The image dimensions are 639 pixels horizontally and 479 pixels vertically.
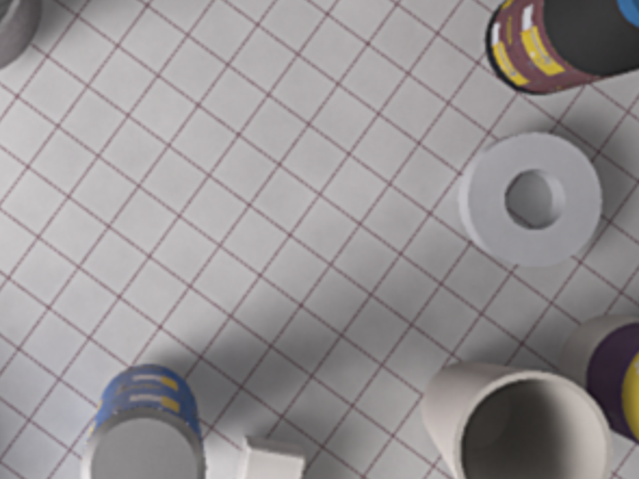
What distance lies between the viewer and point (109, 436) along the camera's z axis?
474 millimetres

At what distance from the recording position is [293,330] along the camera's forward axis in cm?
61.9

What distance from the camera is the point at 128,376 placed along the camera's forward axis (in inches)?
22.56

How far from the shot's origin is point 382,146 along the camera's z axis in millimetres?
622

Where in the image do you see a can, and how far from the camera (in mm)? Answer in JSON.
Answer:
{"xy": [144, 451], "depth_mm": 477}

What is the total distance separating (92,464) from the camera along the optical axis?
47.4cm
